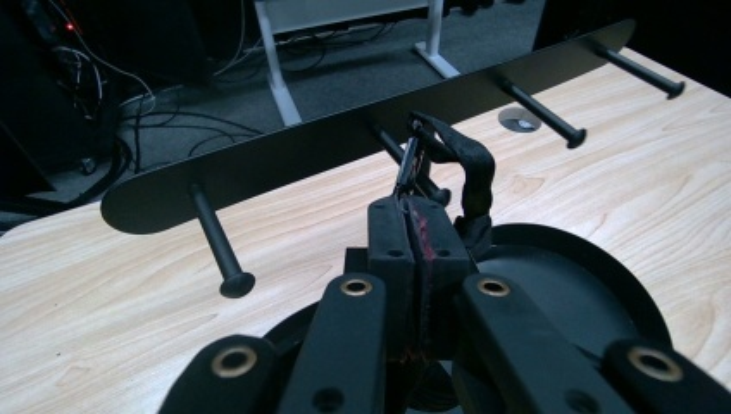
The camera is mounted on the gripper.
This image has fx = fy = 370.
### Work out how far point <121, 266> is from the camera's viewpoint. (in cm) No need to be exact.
I'd say 32 centimeters.

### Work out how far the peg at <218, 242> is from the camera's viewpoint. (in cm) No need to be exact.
I'd say 10 centimeters.

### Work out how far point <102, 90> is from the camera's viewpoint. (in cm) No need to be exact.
I'd say 143 centimeters.

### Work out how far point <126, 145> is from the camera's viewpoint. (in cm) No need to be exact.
I'd say 140 centimeters.

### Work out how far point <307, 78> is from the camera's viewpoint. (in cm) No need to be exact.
I'd say 165 centimeters.

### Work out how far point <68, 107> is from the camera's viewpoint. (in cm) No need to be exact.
I'd say 116 centimeters.

